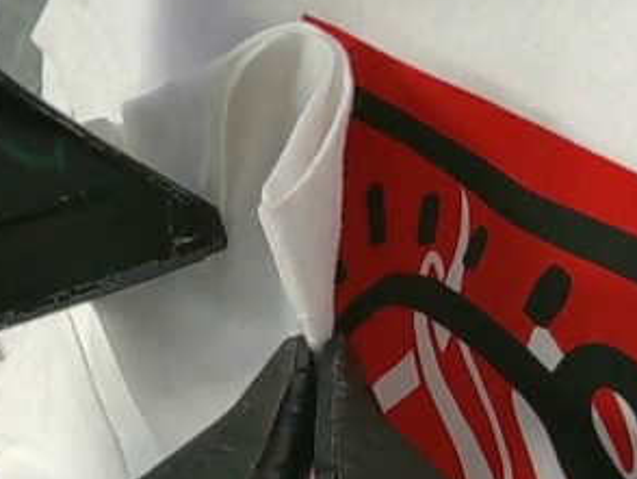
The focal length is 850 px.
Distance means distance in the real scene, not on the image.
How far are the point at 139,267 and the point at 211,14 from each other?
92 millimetres

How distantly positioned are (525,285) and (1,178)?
0.400 feet

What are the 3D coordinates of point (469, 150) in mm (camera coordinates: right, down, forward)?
(31, -18, 174)

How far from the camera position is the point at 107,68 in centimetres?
32.4

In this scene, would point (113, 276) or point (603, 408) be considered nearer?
point (603, 408)

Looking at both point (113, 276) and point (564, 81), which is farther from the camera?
point (113, 276)

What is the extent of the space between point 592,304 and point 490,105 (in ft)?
0.15

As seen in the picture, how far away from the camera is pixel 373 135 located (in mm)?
198

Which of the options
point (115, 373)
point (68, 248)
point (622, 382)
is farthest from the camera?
point (115, 373)

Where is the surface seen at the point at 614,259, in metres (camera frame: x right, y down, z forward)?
(0.051, 0.003, 0.144)

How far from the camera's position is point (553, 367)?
0.15m

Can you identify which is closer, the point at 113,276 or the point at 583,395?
the point at 583,395

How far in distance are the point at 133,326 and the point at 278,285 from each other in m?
0.07

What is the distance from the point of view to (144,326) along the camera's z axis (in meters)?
0.27

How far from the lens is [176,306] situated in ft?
0.82

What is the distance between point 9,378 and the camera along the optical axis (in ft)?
1.25

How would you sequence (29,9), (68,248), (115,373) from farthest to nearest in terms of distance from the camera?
(29,9), (115,373), (68,248)

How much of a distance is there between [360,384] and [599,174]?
6.1 cm

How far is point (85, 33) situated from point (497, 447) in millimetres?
244

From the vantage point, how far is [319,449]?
0.10 m

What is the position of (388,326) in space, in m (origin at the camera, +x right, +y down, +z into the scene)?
(0.016, 0.019, 0.189)

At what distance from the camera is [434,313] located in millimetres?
177

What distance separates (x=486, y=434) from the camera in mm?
164
